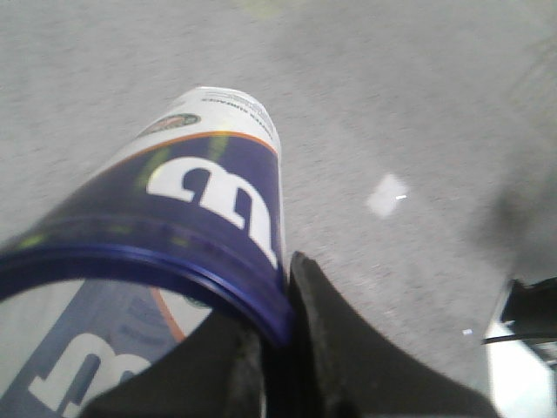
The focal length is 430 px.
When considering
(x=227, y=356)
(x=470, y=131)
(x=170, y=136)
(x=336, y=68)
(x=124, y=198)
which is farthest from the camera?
(x=470, y=131)

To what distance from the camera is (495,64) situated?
24.85 inches

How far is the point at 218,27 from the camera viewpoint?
452 millimetres

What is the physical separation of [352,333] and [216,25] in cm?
43.2

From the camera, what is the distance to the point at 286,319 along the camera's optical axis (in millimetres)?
92

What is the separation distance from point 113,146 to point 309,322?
1.021 ft

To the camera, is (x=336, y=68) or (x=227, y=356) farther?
(x=336, y=68)

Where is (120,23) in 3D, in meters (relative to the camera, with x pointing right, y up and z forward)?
(-0.150, 0.156, 0.406)

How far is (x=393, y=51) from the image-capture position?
21.67 inches

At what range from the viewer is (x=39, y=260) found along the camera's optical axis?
0.268ft

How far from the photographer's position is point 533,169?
554 millimetres

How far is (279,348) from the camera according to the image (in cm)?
8.8

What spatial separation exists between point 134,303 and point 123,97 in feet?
0.639

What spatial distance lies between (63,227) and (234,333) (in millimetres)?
40

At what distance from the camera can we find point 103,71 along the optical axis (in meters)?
0.377

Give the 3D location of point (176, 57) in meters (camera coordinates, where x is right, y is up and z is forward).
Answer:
(-0.100, 0.128, 0.415)

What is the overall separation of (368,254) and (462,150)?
0.687 feet

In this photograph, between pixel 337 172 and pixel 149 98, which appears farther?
pixel 337 172

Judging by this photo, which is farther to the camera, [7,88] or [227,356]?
[7,88]

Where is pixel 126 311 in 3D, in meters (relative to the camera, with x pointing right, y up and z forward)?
(-0.092, -0.073, 0.258)

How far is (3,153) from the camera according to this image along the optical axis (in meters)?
0.316

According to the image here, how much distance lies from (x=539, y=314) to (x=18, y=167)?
1.568 feet

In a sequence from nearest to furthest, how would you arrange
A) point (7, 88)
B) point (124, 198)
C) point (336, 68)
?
point (124, 198) → point (7, 88) → point (336, 68)
